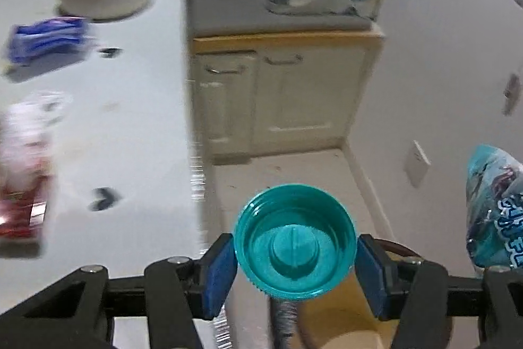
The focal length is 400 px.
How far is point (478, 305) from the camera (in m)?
0.090
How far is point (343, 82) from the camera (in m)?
1.240
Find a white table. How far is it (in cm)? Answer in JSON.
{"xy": [122, 104], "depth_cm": 43.8}
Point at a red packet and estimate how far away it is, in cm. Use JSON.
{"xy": [19, 213], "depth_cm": 29.1}
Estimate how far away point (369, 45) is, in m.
1.134
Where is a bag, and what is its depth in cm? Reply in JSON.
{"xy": [510, 218], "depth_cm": 17.2}
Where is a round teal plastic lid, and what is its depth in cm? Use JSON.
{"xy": [295, 245], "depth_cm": 14.8}
